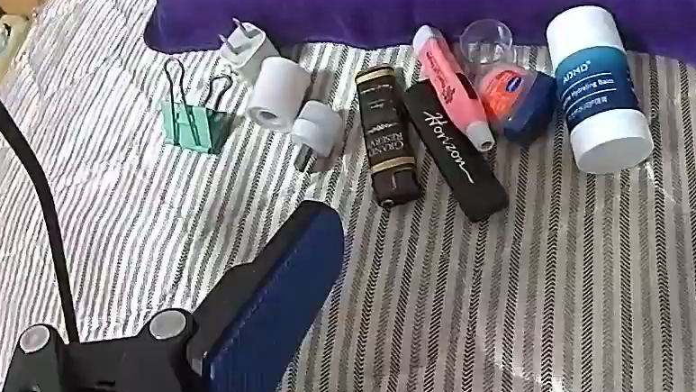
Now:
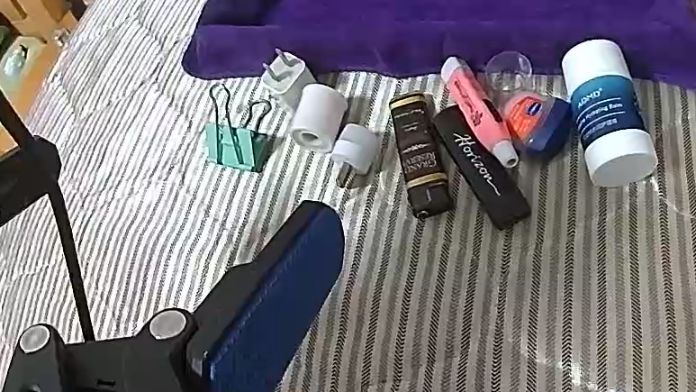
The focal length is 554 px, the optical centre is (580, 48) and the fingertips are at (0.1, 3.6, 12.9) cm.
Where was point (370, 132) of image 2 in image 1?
[333, 111]
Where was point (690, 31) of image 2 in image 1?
out of view
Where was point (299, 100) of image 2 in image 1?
[257, 75]
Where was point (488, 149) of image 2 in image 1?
[461, 129]
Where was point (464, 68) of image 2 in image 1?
[437, 38]
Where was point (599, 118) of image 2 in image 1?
[587, 95]
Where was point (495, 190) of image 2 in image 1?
[468, 177]
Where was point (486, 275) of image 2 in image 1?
[457, 274]
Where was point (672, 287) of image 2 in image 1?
[668, 291]
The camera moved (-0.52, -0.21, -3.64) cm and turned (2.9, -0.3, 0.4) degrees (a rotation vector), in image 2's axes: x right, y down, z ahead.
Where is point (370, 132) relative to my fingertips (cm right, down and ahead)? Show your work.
In image 1: (333, 111)
Lens distortion: too large to triangulate
Estimated depth ≈ 29.2 cm
Right of the camera ≈ -11.8 cm
Down from the camera ≈ 4.8 cm
Offset = (right, down, depth) - fingertips = (-11.8, 4.8, 29.2) - (0.1, 3.6, 12.9) = (-11.9, 1.2, 16.3) cm
Between the fingers? no
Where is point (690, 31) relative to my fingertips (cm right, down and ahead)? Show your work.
In image 1: out of view, so can't triangulate
Estimated depth ≈ 31.1 cm
Right of the camera = (x - centre x) * depth / focal length = (690 - 580) * 31.1 / 554 = 6.2 cm
Down from the camera = (y - centre y) * depth / focal length = (31 - 48) * 31.1 / 554 = -1.0 cm
Offset = (right, down, depth) - fingertips = (6.2, -1.0, 31.1) - (0.1, 3.6, 12.9) = (6.1, -4.6, 18.2) cm
Between the fingers? no
